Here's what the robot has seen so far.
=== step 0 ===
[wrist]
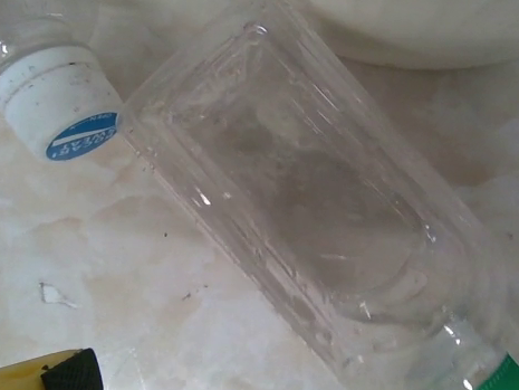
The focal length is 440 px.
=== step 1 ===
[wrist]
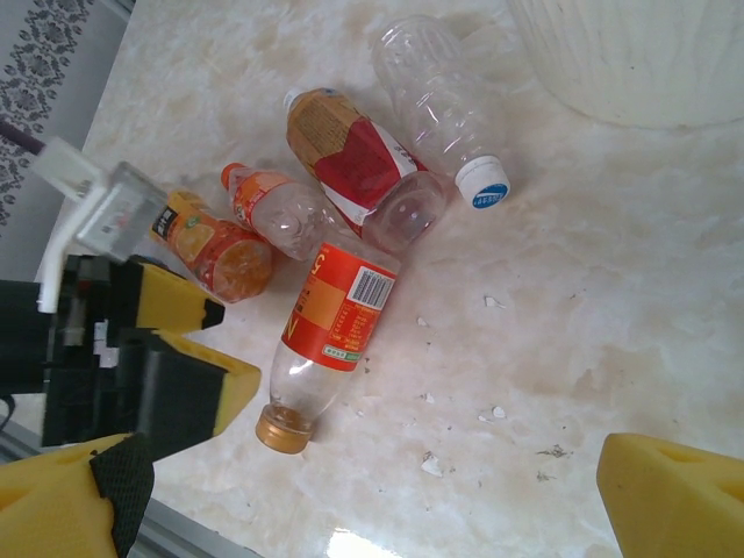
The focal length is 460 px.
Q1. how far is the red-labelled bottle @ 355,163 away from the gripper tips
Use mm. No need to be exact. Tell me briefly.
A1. approx 253 millimeters

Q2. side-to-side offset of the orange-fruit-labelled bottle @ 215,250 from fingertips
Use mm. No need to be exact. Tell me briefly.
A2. Close to 127 millimeters to the left.

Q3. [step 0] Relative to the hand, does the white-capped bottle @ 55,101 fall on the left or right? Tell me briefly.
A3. Easy: left.

